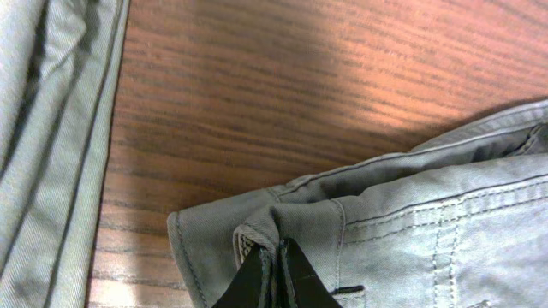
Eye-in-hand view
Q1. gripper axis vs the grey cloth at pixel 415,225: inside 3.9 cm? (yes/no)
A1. no

